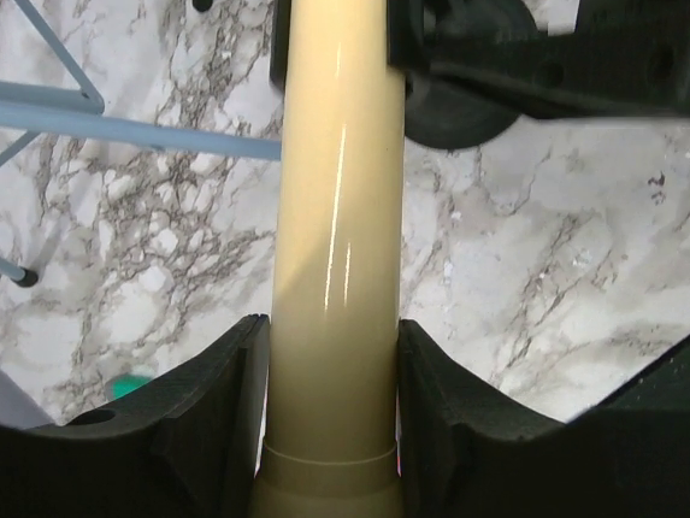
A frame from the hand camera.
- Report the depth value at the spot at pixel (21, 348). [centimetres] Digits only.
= 53.3
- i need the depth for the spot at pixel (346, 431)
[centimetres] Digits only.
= 10.4
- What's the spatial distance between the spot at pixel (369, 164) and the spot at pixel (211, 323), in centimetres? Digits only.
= 36.7
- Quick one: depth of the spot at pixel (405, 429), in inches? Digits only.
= 4.7
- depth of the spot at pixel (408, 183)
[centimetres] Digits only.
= 35.9
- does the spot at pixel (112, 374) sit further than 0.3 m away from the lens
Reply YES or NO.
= YES
